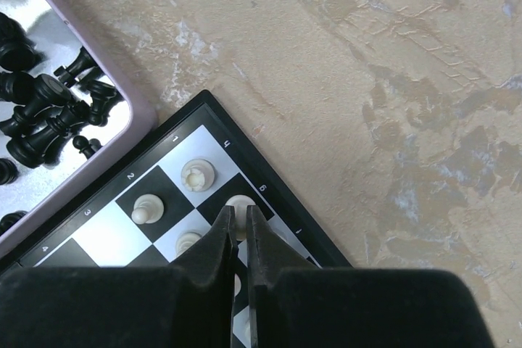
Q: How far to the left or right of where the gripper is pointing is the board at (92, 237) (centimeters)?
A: left by 8.3 cm
